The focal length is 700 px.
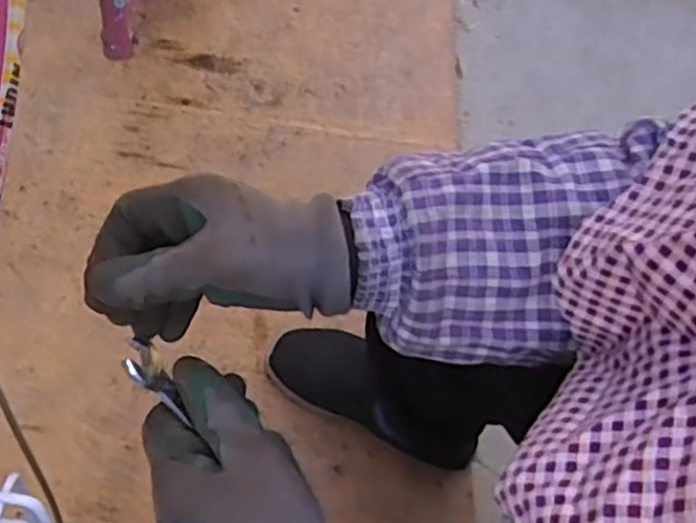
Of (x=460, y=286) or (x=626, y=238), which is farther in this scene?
(x=460, y=286)

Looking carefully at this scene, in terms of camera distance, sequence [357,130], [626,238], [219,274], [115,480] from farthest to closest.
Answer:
[357,130] > [115,480] > [219,274] > [626,238]

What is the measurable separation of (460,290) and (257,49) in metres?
0.796

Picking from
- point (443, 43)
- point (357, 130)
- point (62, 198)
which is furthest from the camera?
point (443, 43)

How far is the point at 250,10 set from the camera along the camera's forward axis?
110.3 cm

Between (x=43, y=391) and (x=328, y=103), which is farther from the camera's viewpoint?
(x=328, y=103)

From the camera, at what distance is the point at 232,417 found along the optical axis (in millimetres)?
382

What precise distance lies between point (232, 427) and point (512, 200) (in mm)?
190

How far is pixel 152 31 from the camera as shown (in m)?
1.055

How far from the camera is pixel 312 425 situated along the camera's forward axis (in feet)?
2.868

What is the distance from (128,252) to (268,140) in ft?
2.172

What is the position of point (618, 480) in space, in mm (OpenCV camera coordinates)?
(86, 70, 263)

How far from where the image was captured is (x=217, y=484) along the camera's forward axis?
36.8cm

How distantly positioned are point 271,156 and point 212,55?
0.206 meters

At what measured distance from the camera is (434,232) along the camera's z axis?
0.373 meters

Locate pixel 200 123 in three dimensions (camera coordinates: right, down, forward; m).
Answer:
(-0.221, -0.205, 1.008)

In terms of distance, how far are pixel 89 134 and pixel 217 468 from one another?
0.728m

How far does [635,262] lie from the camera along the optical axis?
0.304 m

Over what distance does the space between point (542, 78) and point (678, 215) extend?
0.933 meters

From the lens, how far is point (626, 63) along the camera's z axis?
47.65 inches

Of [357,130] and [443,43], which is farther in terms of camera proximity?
[443,43]

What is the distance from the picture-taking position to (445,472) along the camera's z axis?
0.872m

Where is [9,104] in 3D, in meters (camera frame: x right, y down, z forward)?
(-0.226, -0.103, 0.432)
